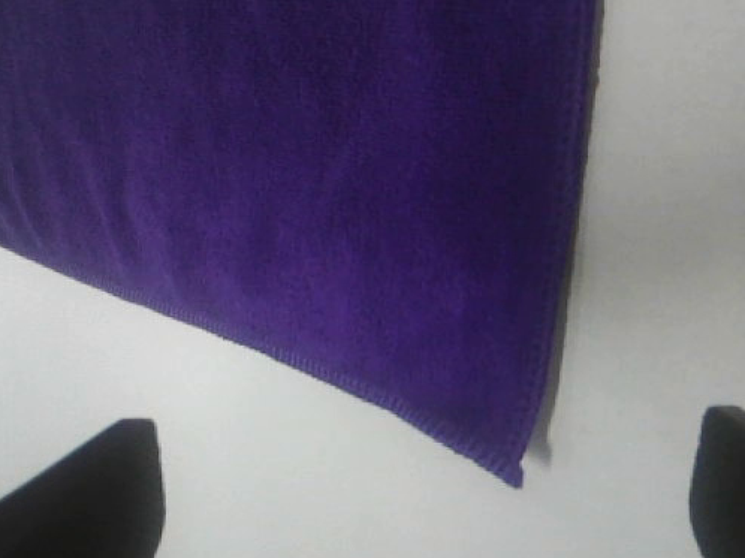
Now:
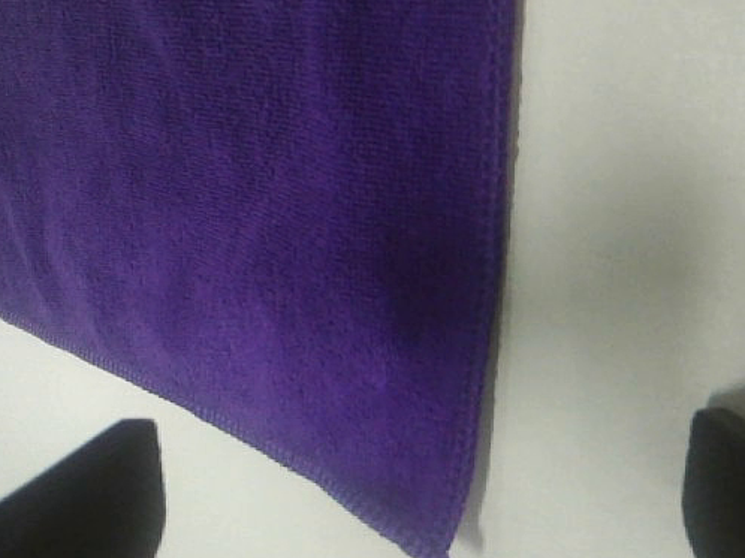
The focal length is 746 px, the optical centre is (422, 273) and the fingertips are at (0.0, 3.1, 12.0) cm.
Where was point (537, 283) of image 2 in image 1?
[614, 208]
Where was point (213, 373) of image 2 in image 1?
[291, 313]
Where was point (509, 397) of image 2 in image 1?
[583, 314]
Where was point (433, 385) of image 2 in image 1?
[508, 307]
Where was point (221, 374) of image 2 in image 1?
[299, 313]
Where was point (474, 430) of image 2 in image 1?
[548, 346]
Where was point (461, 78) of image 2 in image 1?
[547, 14]
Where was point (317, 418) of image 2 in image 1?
[393, 348]
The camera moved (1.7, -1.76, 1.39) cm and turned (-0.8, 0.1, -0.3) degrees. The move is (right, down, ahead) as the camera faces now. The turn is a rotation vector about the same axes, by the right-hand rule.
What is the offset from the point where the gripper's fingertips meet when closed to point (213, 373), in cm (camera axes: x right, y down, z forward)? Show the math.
Same point in image 1: (291, 313)
Lens distortion: small
With the camera's turn undone = (291, 313) rotated by (0.8, -0.1, 0.3) degrees = (290, 302)
Shift in x = 290 - 213 = 77 px
Pixels from centre = 290 - 422 = -132 px
Depth = (focal length * move right - pixels from centre * move ahead) / shift = (746 * 1.7 - (-132) * 1.39) / 77 = (1268.2 - (-183.48)) / 77 = 1451.68 / 77 = 18.9 cm
Right of the camera = (x - centre x) * depth / focal length = (213 - 422) * 18.9 / 746 = -5.3 cm
Down from the camera = (y - centre y) * depth / focal length = (373 - 273) * 18.9 / 746 = 2.5 cm
From the fingertips = (right, down, depth) - fingertips = (-5.3, 2.5, 18.9) - (0.0, 3.1, 12.0) = (-5.3, -0.6, 6.9) cm
Between the fingers? no
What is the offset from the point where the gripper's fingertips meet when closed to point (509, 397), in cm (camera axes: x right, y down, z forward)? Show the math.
Same point in image 1: (583, 314)
Lens distortion: small
With the camera's turn undone = (583, 314) rotated by (0.8, -0.1, 0.3) degrees = (581, 304)
Shift in y = 304 - 397 = -93 px
Pixels from centre = 304 - 273 = 31 px
Depth = (focal length * move down - pixels from centre * move ahead) / shift = (746 * (-1.76) - 31 * 1.39) / (-93) = (-1312.96 - 43.09) / (-93) = -1356.05 / (-93) = 14.6 cm
Right of the camera = (x - centre x) * depth / focal length = (509 - 422) * 14.6 / 746 = 1.7 cm
Down from the camera = (y - centre y) * depth / focal length = (397 - 273) * 14.6 / 746 = 2.4 cm
From the fingertips = (right, down, depth) - fingertips = (1.7, 2.4, 14.6) - (0.0, 3.1, 12.0) = (1.7, -0.7, 2.6) cm
Between the fingers? no
